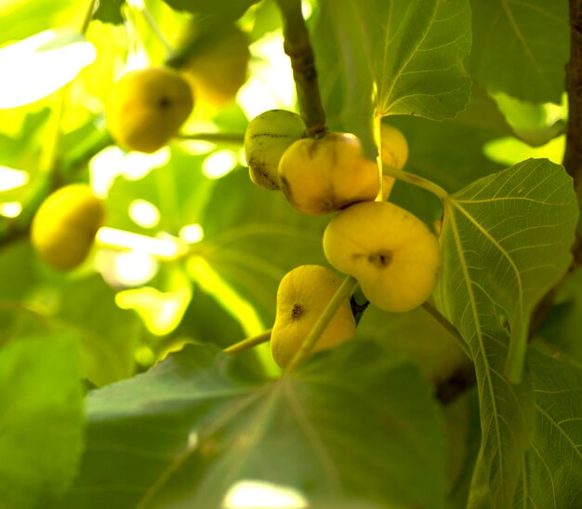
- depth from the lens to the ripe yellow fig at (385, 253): 44.5 centimeters
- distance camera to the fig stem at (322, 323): 44.6 centimeters
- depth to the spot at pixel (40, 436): 39.3 centimeters
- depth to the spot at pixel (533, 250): 44.6 centimeters
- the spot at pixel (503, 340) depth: 46.2 centimeters
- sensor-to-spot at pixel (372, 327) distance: 62.9 centimeters
